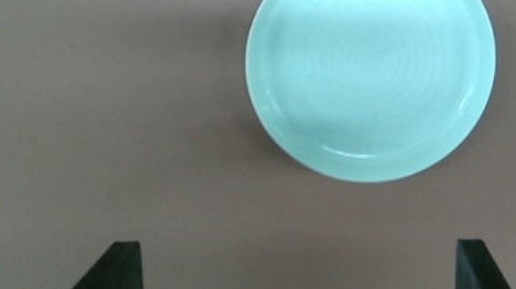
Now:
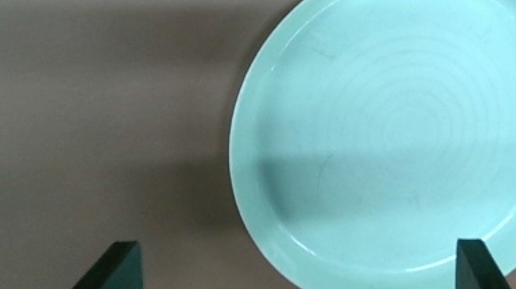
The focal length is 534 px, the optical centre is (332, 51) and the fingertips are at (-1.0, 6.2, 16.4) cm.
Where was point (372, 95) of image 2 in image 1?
[344, 32]
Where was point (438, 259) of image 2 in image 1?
[387, 151]
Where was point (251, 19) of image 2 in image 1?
out of view
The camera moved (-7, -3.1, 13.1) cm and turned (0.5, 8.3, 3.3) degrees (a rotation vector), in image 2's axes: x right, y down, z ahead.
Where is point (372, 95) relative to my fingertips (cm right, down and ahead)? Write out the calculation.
Match in image 1: (344, 32)
Lens distortion: small
With the camera's turn undone = (344, 32) rotated by (-0.5, -8.3, -3.3) degrees = (265, 38)
Disparity in x = 265 − 372 = -107 px
Pixels from centre = 265 − 332 = -67 px
Depth = (focal length × move right − pixels from centre × move ahead) ÷ disparity = (534 × (-7) − (-67) × 13.1) ÷ (-107) = (-3738 − (-877.7)) ÷ (-107) = -2860.3 ÷ (-107) = 26.7 cm
Right of the camera = (x − centre x) × depth ÷ focal length = (372 − 332) × 26.7 ÷ 534 = 2.0 cm
Down from the camera = (y − centre y) × depth ÷ focal length = (95 − 51) × 26.7 ÷ 534 = 2.2 cm
Offset = (right, down, depth) − fingertips = (2.0, 2.2, 26.7) − (-1.0, 6.2, 16.4) = (3.0, -4.0, 10.3) cm
Is that point where the fingertips would close? no
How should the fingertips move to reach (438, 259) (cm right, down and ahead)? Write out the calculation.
Match in image 1: (387, 151)
Lens distortion: small
With the camera's turn undone = (387, 151) rotated by (-0.5, -8.3, -3.3) degrees = (315, 154)
Disparity in x = 315 − 438 = -123 px
Pixels from centre = 315 − 332 = -17 px
Depth = (focal length × move right − pixels from centre × move ahead) ÷ disparity = (534 × (-7) − (-17) × 13.1) ÷ (-123) = (-3738 − (-222.7)) ÷ (-123) = -3515.3 ÷ (-123) = 28.6 cm
Right of the camera ≈ 5.7 cm
Down from the camera ≈ 11.3 cm
Offset = (right, down, depth) − fingertips = (5.7, 11.3, 28.6) − (-1.0, 6.2, 16.4) = (6.7, 5.1, 12.2) cm
Is that point where the fingertips would close? no
